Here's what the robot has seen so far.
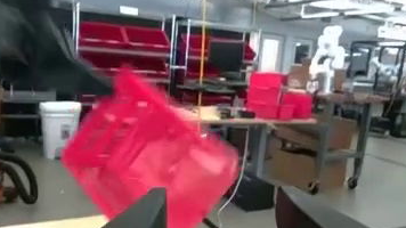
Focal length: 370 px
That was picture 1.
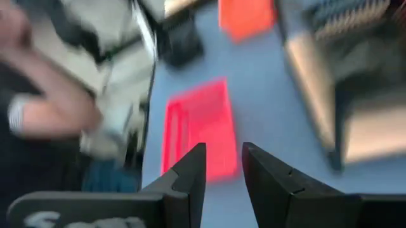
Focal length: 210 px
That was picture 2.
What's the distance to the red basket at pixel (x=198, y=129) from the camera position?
0.4 m
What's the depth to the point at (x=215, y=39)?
0.5 m
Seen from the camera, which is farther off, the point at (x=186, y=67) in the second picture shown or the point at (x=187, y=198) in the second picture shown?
The point at (x=186, y=67) in the second picture shown
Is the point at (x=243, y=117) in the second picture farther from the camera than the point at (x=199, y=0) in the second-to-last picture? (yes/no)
No
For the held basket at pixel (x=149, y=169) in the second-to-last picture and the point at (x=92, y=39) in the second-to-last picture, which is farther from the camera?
The point at (x=92, y=39) in the second-to-last picture
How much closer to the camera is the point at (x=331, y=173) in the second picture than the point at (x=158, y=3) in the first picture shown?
4.9 m
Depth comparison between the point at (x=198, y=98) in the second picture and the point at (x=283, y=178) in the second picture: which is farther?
The point at (x=198, y=98) in the second picture
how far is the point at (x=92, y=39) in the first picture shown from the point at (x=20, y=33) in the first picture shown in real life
4.1 m
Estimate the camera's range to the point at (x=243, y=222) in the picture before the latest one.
2.8 m
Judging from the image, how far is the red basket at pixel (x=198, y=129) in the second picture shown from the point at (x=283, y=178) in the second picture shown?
0.3 m
